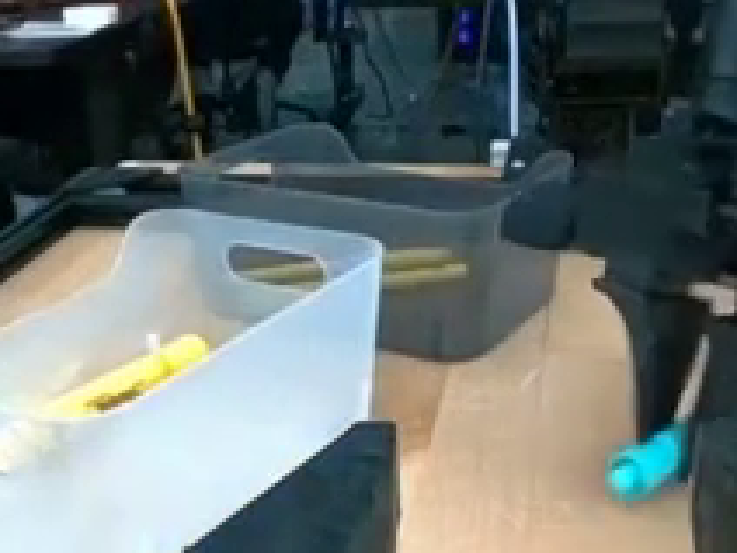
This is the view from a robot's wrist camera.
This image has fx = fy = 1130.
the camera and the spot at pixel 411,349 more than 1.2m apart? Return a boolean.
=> false
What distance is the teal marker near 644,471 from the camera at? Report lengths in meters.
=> 0.45
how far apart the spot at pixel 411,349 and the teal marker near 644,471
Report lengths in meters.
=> 0.17
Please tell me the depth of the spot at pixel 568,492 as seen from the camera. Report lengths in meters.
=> 0.46
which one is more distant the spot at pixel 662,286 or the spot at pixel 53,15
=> spot at pixel 53,15
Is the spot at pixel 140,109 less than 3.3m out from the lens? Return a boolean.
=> true
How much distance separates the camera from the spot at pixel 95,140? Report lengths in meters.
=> 2.44
